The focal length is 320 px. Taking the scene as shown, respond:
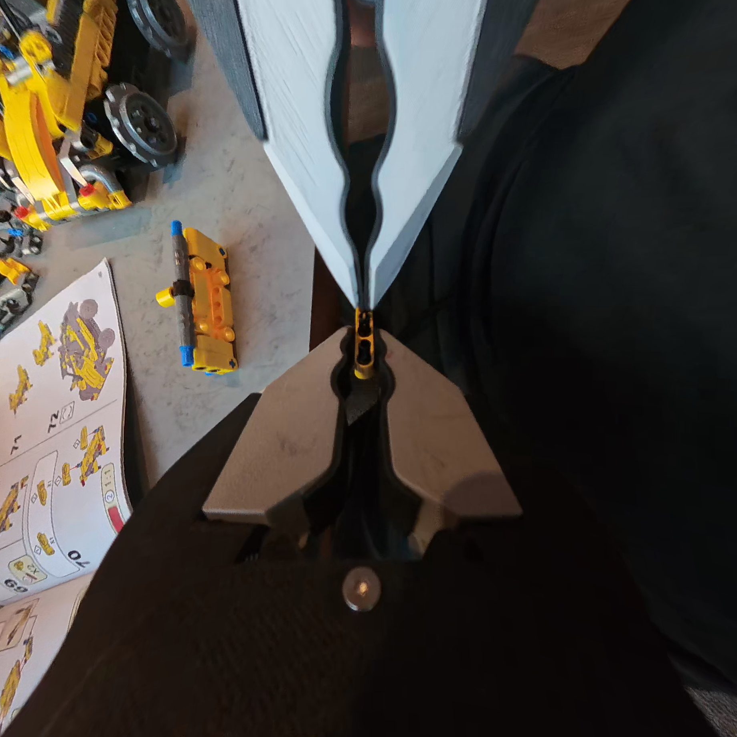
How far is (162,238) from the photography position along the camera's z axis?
19.8 cm

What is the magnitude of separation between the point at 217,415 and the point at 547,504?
150mm

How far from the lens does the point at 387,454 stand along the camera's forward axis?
77 mm

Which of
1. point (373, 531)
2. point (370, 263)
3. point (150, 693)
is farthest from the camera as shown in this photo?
point (373, 531)

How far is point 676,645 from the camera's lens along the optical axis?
151mm

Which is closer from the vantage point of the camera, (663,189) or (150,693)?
(150,693)

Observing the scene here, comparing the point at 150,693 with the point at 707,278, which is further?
the point at 707,278

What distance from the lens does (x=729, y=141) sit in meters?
0.071

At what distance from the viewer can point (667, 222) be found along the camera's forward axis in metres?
0.082

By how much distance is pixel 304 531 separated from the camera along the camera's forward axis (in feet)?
0.234

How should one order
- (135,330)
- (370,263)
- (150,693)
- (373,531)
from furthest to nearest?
(135,330)
(373,531)
(370,263)
(150,693)

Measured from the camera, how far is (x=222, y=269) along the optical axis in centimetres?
17.3

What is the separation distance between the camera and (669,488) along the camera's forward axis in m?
0.094

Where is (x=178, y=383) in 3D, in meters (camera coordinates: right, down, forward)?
(-0.105, 0.008, 0.177)

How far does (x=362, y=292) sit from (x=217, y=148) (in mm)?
151

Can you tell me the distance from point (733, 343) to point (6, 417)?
36.6 centimetres

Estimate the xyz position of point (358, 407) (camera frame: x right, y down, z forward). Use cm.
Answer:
(-0.5, 1.8, 14.6)

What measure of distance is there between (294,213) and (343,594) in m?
0.168

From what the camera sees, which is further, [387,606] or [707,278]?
[707,278]

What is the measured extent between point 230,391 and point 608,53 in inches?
7.95

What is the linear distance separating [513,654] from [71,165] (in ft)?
0.912

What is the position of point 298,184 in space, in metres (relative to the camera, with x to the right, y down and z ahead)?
(-0.022, -0.059, 0.102)

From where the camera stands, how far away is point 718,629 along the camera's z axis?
10.2 centimetres
